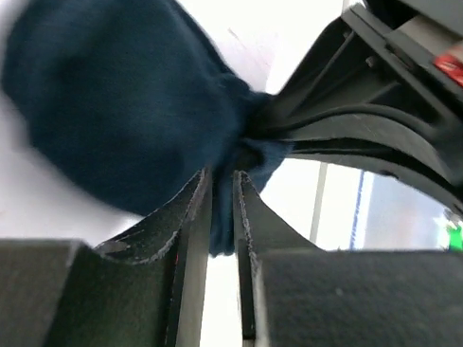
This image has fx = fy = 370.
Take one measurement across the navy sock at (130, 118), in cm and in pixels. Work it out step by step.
Actual size ~ 8.5 cm
Opposite edges: (74, 182), (206, 34)
Size in the image = sqrt((206 - 74)**2 + (182 - 34)**2) = 198 px
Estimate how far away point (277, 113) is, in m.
0.182
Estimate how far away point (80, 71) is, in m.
0.122
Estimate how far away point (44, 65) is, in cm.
11.3
